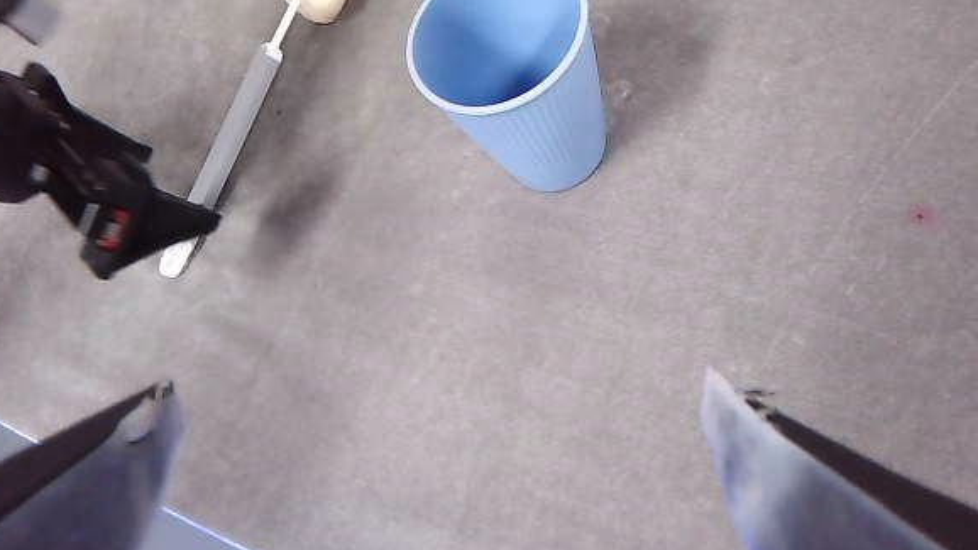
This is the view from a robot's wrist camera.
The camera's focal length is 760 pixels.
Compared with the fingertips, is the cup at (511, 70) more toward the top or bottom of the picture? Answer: top
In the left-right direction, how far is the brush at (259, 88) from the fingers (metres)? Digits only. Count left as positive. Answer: 0.124
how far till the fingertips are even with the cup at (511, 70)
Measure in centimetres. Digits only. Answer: 30.1
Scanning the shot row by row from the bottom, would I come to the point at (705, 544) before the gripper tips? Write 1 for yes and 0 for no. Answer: 1
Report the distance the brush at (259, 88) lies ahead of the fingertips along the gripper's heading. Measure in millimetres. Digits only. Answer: 394
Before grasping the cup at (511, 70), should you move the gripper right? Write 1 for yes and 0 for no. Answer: 1
